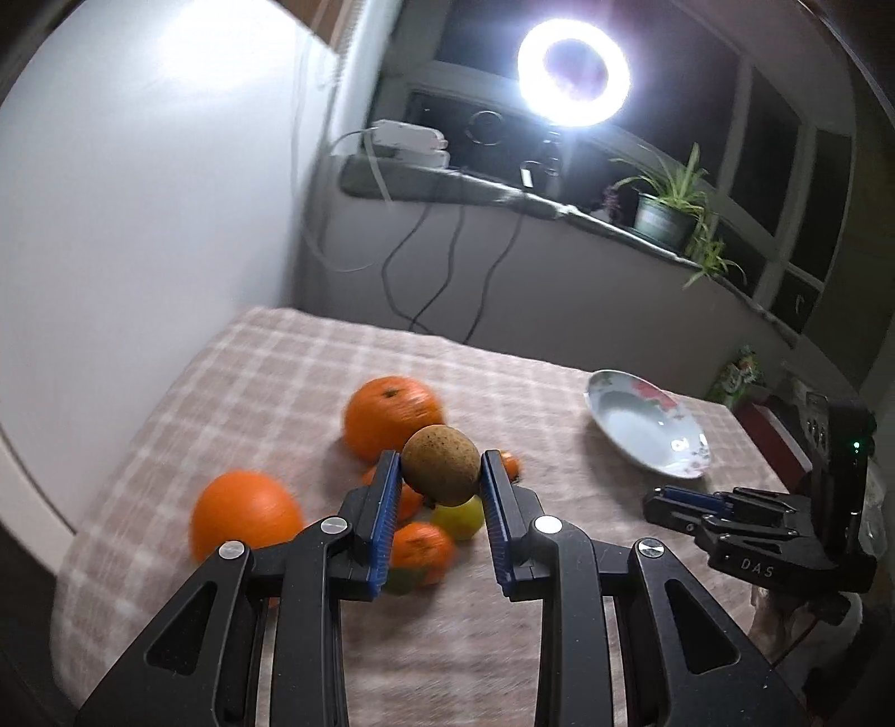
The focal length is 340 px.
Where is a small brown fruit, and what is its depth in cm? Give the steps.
Location: (439, 460)
Edges: (405, 445), (478, 481)
Apparent span = sqrt((478 - 405)**2 + (481 - 445)**2) = 81 px
Physical span ~ 2.7 cm
Distance from the camera = focal length * physical span / apparent span = 340 * 2.7 / 81 = 11.3 cm
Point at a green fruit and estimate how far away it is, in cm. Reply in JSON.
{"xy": [461, 521], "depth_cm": 19.5}
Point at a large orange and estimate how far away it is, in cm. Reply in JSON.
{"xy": [250, 508], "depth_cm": 13.1}
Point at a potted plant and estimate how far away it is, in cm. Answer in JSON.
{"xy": [669, 215], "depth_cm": 60.2}
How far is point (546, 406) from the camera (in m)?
0.355
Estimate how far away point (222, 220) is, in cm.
29.1
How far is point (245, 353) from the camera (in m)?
0.305
